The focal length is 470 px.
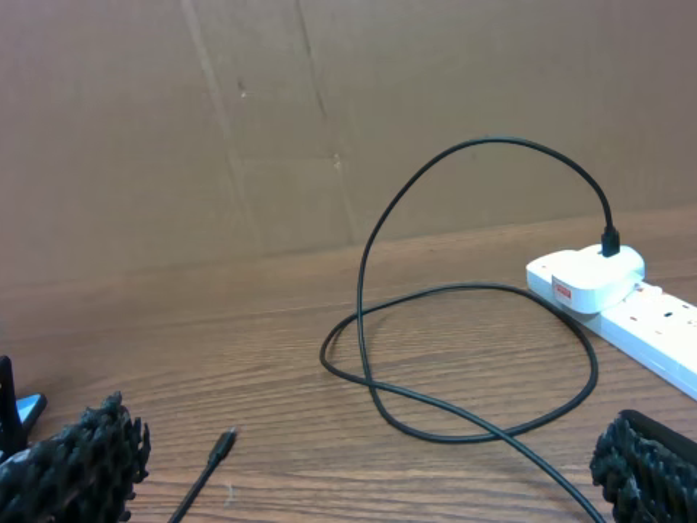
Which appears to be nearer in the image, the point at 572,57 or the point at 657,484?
the point at 657,484

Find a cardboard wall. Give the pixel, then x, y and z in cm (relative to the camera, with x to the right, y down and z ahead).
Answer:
(359, 102), at (1.4, -19.7, 58.4)

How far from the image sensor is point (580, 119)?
0.535 m

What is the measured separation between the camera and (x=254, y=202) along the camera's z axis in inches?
26.48

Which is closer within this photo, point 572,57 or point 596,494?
point 596,494

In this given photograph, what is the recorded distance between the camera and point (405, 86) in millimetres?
563

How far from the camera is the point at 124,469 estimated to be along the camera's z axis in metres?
0.090

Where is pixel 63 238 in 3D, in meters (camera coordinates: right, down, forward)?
(-0.447, -0.036, 0.771)

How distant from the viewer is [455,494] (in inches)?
11.08

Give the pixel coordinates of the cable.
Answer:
[492,141]

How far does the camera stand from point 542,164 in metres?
0.566

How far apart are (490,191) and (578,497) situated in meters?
0.410

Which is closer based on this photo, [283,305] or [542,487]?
[542,487]

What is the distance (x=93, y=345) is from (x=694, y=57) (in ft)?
2.468

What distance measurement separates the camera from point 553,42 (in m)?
0.508

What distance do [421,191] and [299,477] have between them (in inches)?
15.62

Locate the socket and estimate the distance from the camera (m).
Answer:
(670, 327), 0.324 m

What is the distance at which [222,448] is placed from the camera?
36.2cm

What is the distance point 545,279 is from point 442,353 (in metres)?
0.119

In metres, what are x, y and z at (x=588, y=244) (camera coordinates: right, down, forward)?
(0.270, -0.019, 0.510)
